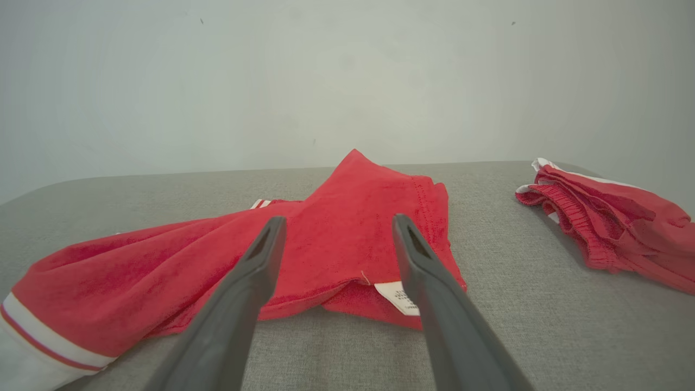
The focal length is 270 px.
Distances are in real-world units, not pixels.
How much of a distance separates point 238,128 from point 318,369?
57.6cm

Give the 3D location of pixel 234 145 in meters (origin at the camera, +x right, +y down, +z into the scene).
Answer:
(-0.273, -0.167, 0.625)

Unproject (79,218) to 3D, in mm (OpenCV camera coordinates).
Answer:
(-363, 5, 339)

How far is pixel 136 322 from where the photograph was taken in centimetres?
17.6

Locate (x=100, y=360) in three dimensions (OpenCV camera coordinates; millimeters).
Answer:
(-170, 99, 170)

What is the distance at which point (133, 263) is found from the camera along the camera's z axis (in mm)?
197

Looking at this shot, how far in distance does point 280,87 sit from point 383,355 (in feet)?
1.797

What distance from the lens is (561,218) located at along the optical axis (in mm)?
260

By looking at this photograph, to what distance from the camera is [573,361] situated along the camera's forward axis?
0.166 metres

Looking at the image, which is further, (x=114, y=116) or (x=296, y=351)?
(x=114, y=116)

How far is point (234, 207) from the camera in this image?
34.2cm

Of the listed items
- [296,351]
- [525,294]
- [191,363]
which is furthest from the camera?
[525,294]

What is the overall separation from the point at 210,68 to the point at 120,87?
0.226m

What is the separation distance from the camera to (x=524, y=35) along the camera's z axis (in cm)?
46.9

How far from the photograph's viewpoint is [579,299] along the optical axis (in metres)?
0.202

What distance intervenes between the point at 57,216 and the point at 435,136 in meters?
0.667

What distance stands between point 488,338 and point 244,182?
0.412m

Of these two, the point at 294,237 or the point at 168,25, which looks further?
the point at 168,25

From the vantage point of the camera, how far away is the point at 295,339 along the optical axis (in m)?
0.189

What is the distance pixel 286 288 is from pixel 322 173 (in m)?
0.278

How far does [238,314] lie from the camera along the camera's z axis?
2.65 inches

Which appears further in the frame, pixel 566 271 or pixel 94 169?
pixel 94 169

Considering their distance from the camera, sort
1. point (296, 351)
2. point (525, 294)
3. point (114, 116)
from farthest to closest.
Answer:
point (114, 116) > point (525, 294) > point (296, 351)
